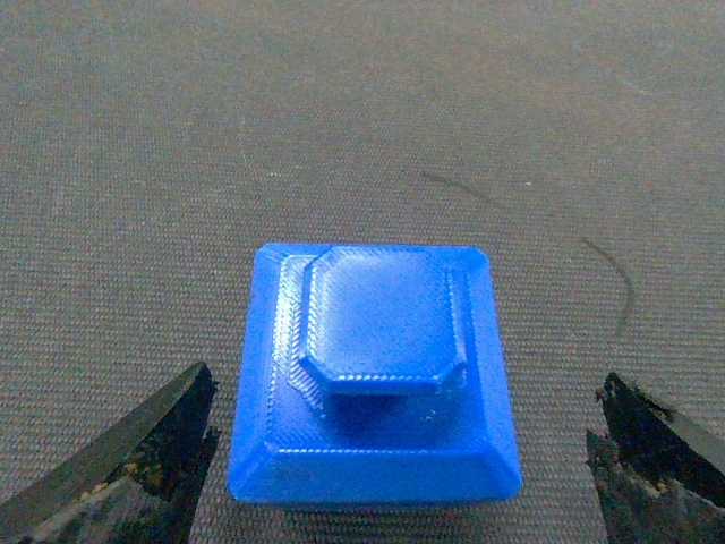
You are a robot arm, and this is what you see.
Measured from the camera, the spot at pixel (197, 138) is nineteen centimetres away.
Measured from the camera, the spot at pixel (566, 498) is thirteen centimetres away.
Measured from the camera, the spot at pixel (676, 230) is eighteen centimetres away.
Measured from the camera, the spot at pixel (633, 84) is twenty-four centimetres away.
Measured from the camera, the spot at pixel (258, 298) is nine centimetres away.
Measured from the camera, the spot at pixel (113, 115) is twenty centimetres away.
